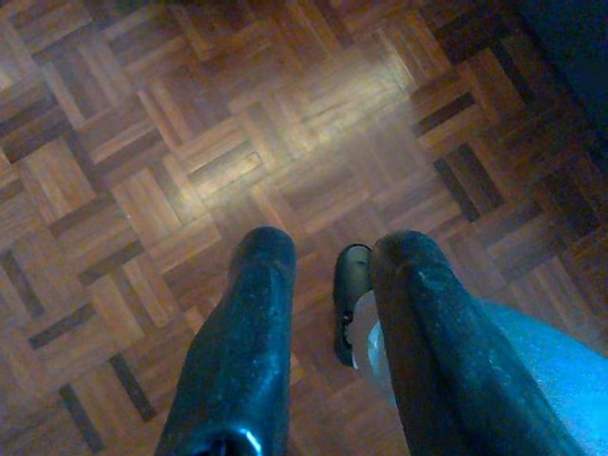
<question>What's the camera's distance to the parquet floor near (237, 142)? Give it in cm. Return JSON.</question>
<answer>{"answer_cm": 66.3}</answer>
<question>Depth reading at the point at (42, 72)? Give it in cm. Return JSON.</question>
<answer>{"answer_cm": 66.6}</answer>
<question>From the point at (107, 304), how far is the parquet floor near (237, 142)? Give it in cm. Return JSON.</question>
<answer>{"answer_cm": 35.7}</answer>
